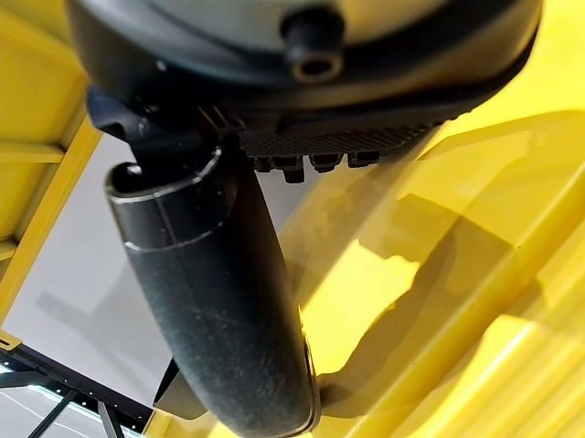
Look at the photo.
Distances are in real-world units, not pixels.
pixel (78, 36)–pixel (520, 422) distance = 5.3 in.
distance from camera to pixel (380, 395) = 3.6 in.
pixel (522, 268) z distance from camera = 3.2 in.
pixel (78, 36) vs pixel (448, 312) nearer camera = Pixel (78, 36).
